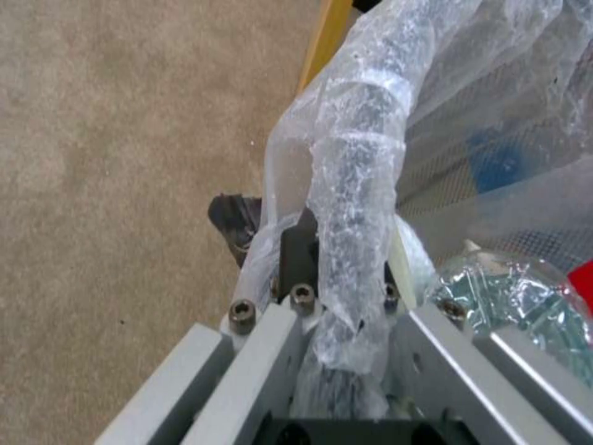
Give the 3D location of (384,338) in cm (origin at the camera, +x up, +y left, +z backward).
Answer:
(-2.8, -2.9, -9.9)

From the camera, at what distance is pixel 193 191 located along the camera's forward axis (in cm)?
48.9

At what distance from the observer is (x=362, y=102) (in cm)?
10.9

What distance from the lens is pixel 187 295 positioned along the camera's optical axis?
41.9 centimetres

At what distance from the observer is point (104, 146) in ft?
1.537

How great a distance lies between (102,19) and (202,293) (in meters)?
0.461

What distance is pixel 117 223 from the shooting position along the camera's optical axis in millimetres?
427

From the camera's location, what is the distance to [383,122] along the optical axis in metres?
0.107

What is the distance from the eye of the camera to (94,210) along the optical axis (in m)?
0.423

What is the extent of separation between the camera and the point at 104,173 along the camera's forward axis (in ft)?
1.477

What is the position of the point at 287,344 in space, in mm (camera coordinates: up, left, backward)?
(-25, 2, -85)

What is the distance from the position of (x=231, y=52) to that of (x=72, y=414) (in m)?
0.558

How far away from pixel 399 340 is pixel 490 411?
3.3 centimetres

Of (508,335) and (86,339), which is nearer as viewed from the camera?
(508,335)

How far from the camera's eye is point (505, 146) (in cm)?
18.8

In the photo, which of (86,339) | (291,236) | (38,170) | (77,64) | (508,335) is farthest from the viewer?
(77,64)

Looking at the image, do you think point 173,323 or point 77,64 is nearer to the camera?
point 173,323

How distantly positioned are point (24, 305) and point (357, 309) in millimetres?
427

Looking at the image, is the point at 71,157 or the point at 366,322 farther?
the point at 71,157

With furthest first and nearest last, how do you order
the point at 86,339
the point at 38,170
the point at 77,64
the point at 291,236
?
the point at 77,64
the point at 38,170
the point at 86,339
the point at 291,236

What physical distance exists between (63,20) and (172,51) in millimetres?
186

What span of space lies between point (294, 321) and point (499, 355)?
0.183 feet

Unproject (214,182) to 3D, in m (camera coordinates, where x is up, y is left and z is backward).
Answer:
(0.053, 0.136, -0.508)
